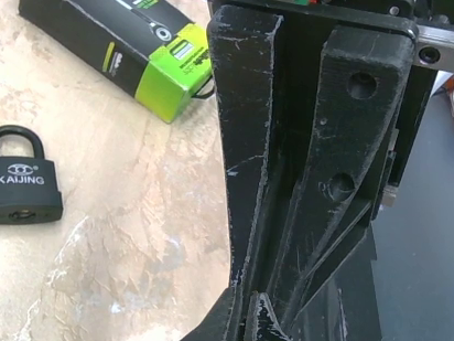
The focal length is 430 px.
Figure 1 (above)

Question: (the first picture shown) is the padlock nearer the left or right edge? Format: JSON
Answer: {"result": "left"}

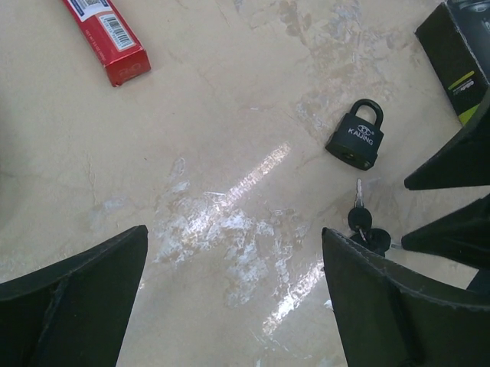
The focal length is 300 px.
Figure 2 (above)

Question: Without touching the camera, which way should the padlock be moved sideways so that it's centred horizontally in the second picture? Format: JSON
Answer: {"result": "left"}

